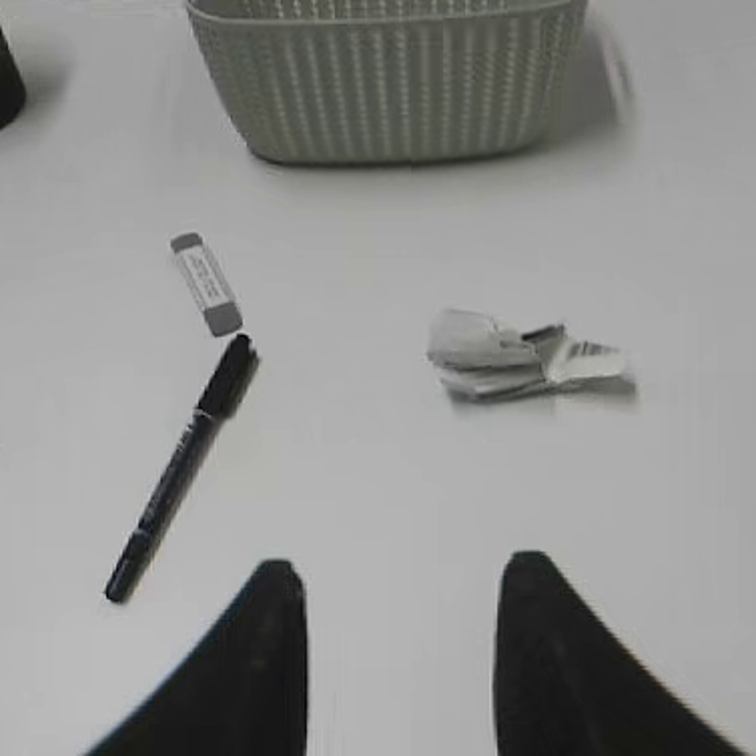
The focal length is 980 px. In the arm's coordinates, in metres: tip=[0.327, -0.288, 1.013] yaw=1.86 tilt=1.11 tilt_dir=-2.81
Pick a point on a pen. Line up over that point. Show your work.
Pen: at (177, 470)
Going straight down, the gripper lands: below the image
Error right in the image ≈ -0.105 m
Error up in the image ≈ 0.183 m
Image right, in the arm's axes = (cos(yaw), sin(yaw)) = (cos(1.86), sin(1.86)) = (-0.285, 0.958)
Image up, in the arm's axes = (-sin(yaw), cos(yaw)) = (-0.958, -0.285)
Move = error right * image right + error up * image up = -0.105 * (-0.285, 0.958) + 0.183 * (-0.958, -0.285) = (-0.145, -0.153) m
New position = tip + move = (0.327, -0.288) + (-0.145, -0.153) = (0.182, -0.441) m
Distance to move = sqrt((-0.145)^2 + (-0.153)^2) = 0.211 m
Lined up already (within 0.02 m)? 0.211 >= 0.02, so no
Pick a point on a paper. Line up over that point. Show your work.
Paper: at (518, 353)
Going straight down, the gripper lands: below the image
Error right in the image ≈ 0.035 m
Error up in the image ≈ 0.224 m
Image right, in the arm's axes = (cos(yaw), sin(yaw)) = (cos(1.86), sin(1.86)) = (-0.285, 0.958)
Image up, in the arm's axes = (-sin(yaw), cos(yaw)) = (-0.958, -0.285)
Move = error right * image right + error up * image up = 0.035 * (-0.285, 0.958) + 0.224 * (-0.958, -0.285) = (-0.225, -0.030) m
New position = tip + move = (0.327, -0.288) + (-0.225, -0.030) = (0.102, -0.318) m
Distance to move = sqrt((-0.225)^2 + (-0.030)^2) = 0.227 m
Lined up already (within 0.02 m)? 0.227 >= 0.02, so no
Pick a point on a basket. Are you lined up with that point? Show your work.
Basket: at (371, 77)
Going straight down, the gripper lands: below the image
Error right in the image ≈ -0.023 m
Error up in the image ≈ 0.368 m
Image right, in the arm's axes = (cos(yaw), sin(yaw)) = (cos(1.86), sin(1.86)) = (-0.285, 0.958)
Image up, in the arm's axes = (-sin(yaw), cos(yaw)) = (-0.958, -0.285)
Move = error right * image right + error up * image up = -0.023 * (-0.285, 0.958) + 0.368 * (-0.958, -0.285) = (-0.346, -0.127) m
New position = tip + move = (0.327, -0.288) + (-0.346, -0.127) = (-0.019, -0.415) m
Distance to move = sqrt((-0.346)^2 + (-0.127)^2) = 0.369 m
Lined up (within 0.02 m)? 0.369 >= 0.02, so no
